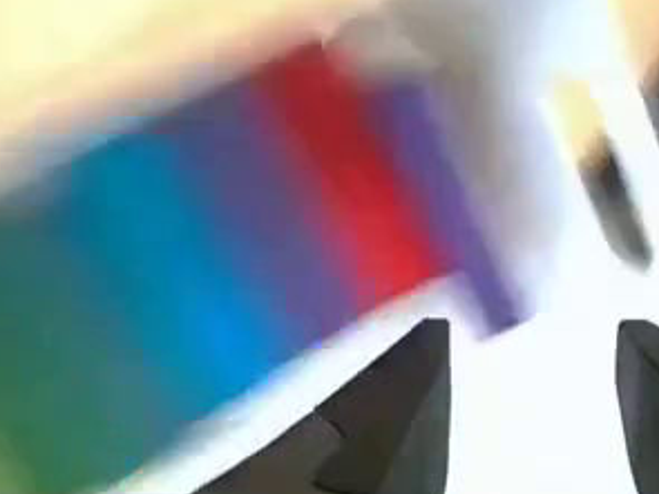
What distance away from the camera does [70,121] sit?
0.636 feet

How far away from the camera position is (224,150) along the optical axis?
0.207 meters

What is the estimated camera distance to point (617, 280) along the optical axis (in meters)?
0.266

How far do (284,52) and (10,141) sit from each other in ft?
0.238

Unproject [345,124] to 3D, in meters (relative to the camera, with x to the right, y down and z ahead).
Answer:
(0.005, -0.037, 0.219)

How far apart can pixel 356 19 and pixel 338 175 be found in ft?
0.154

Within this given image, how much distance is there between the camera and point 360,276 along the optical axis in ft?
0.742

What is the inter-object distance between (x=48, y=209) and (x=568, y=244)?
167mm

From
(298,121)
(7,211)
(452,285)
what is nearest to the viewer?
(7,211)

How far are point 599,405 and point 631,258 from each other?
0.195ft

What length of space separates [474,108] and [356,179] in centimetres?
4.8

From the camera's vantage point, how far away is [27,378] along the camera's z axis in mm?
195

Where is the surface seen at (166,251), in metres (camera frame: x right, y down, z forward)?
(-0.042, 0.001, 0.204)

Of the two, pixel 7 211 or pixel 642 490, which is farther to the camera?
pixel 7 211

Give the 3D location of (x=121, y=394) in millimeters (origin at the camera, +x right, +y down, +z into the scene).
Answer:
(-52, 38, 203)

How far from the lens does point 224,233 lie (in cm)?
21.0

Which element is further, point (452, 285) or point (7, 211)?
point (452, 285)

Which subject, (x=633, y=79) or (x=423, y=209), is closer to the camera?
(x=423, y=209)

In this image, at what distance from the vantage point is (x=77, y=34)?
19.2 cm

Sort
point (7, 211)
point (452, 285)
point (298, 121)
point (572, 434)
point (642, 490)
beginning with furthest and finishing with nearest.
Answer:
point (572, 434) → point (452, 285) → point (298, 121) → point (7, 211) → point (642, 490)

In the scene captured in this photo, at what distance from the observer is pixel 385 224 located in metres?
0.228

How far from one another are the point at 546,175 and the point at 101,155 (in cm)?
14.2

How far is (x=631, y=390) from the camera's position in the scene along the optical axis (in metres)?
0.092
